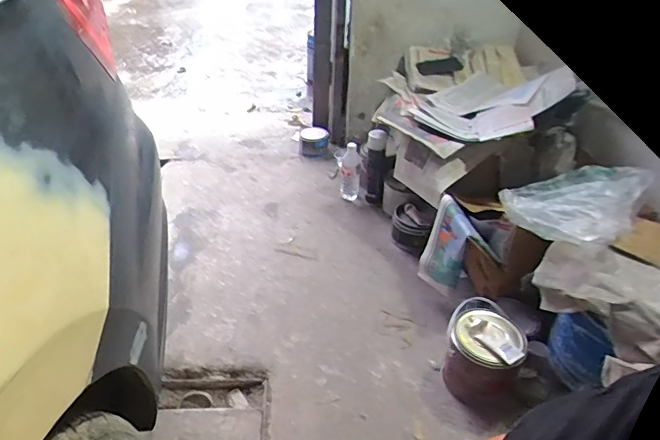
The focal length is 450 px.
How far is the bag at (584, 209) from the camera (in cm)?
99.1
